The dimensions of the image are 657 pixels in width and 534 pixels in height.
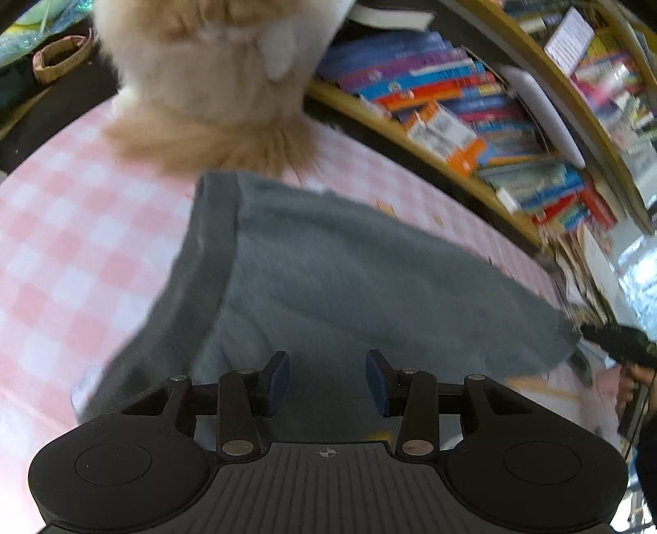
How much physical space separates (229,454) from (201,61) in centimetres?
28.9

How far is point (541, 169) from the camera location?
1.692ft

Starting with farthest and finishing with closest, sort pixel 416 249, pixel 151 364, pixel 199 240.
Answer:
pixel 416 249 > pixel 199 240 > pixel 151 364

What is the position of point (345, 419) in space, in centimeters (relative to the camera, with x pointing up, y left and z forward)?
(-8.6, -1.1, 18.2)

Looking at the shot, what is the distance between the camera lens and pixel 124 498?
3.7cm

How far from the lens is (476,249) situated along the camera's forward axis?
17.60 inches

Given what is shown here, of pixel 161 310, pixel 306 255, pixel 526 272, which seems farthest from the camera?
pixel 526 272

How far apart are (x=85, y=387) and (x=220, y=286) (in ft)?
0.36

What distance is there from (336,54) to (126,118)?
1.175 ft

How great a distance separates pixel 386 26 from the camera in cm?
33.4

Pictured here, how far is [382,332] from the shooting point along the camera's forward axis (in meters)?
0.24

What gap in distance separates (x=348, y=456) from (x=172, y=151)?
0.940 feet

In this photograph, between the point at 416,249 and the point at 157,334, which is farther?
the point at 416,249

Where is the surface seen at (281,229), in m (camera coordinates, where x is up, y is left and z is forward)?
(0.043, 0.036, 0.235)

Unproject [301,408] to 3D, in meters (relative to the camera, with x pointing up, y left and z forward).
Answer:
(-0.074, 0.016, 0.173)

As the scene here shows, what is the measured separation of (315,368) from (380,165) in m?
0.35

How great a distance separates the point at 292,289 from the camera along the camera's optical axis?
212 mm

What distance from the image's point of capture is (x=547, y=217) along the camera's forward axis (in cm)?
60.4

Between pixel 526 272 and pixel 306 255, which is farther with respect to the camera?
pixel 526 272

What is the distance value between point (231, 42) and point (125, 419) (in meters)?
0.27

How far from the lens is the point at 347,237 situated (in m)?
0.27

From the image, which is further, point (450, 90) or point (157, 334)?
point (450, 90)

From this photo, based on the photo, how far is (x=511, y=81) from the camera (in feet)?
1.22
